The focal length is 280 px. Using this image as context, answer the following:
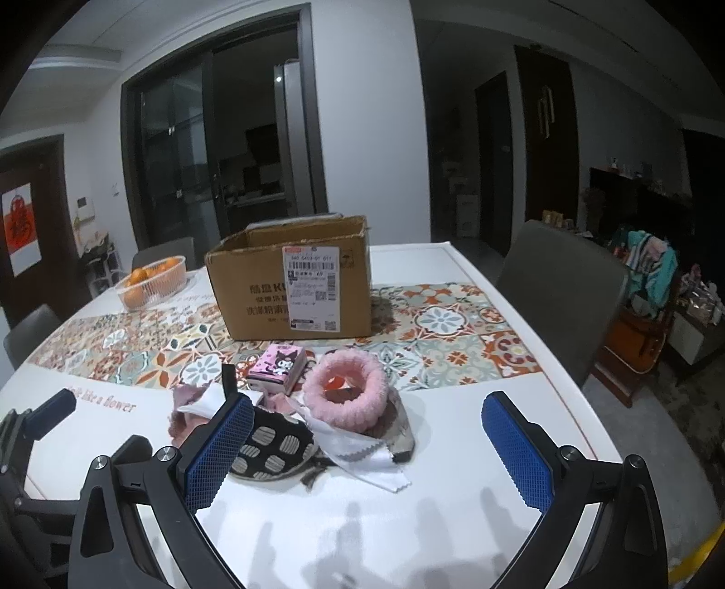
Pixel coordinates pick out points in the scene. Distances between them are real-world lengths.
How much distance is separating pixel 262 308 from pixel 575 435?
1.384 feet

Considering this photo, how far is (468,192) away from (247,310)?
3.711 metres

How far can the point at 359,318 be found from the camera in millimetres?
382

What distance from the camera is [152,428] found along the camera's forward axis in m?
0.251

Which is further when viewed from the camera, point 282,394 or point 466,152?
point 466,152

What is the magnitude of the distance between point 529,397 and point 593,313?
17.4 centimetres

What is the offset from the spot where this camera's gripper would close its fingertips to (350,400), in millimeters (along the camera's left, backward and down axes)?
(14, -102, 39)

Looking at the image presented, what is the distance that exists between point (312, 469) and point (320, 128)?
157.3 cm

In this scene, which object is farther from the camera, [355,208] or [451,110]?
[451,110]

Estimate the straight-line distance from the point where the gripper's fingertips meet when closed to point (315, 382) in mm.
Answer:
104

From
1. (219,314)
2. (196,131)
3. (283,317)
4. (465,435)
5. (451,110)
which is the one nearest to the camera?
(465,435)

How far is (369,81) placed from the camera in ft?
3.731

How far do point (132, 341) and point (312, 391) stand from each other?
1.671 feet

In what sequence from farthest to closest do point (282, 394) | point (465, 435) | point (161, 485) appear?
point (282, 394) → point (465, 435) → point (161, 485)

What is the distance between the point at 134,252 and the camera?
5.189 feet

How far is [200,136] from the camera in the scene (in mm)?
1329

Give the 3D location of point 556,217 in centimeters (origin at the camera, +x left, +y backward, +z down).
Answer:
(-161.1, -187.5, -80.5)

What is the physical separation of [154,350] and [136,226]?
6.174 ft

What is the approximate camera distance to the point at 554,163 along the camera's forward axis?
186.4 cm

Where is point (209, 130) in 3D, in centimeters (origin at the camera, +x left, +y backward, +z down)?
(100.6, -130.0, -116.6)

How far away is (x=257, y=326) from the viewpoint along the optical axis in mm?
397

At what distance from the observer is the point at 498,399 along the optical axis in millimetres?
97

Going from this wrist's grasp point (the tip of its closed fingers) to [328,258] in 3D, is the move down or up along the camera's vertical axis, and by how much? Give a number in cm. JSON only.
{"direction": "up", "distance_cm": 10.2}

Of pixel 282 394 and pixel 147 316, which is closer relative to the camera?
pixel 282 394

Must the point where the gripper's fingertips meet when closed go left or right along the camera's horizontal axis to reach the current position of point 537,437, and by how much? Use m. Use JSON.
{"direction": "right", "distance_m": 0.053}

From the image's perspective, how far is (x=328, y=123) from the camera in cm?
126.5

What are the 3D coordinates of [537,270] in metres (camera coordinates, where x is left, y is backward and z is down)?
(-0.333, -0.468, -0.082)
